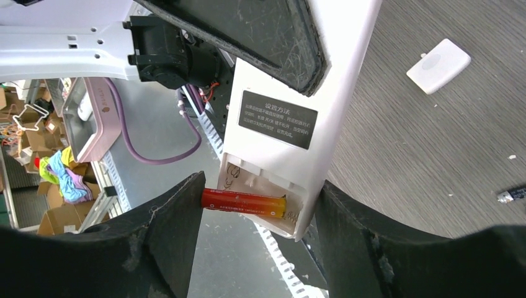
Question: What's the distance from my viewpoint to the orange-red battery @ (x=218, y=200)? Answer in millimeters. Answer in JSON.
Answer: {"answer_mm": 136}

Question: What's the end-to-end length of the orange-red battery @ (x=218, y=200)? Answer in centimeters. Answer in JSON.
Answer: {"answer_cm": 4.3}

